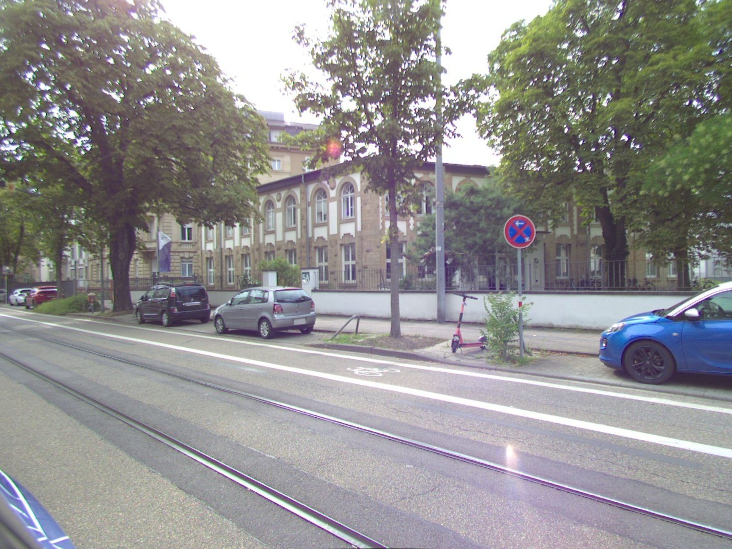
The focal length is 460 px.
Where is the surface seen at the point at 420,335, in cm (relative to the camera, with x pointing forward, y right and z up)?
(1125, 134, -147)

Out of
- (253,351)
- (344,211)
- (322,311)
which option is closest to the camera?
(253,351)

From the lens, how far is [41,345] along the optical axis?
12.3 metres

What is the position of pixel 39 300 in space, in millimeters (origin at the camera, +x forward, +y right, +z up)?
(33276, -23051, -1776)

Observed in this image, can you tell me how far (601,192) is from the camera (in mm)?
18359

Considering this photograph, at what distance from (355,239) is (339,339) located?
1495 cm

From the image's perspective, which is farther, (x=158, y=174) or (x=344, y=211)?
(x=344, y=211)

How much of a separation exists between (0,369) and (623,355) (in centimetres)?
1077

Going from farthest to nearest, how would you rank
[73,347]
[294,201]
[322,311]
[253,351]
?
[294,201], [322,311], [73,347], [253,351]

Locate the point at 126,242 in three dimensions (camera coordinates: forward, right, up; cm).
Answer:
(2329, -1193, 153)

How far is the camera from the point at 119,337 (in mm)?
14139

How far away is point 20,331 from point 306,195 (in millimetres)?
16313

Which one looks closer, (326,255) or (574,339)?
(574,339)

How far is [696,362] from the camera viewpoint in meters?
5.98

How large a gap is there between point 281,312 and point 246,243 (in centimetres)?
2248

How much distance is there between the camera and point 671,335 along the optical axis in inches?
243

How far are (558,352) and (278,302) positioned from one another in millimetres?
7392

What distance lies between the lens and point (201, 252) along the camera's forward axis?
128 feet

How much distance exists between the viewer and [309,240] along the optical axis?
95.2ft

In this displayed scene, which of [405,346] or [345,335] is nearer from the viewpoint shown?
[405,346]

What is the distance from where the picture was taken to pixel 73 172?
23.1 meters

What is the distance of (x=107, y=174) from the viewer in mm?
22104

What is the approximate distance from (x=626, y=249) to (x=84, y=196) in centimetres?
2626
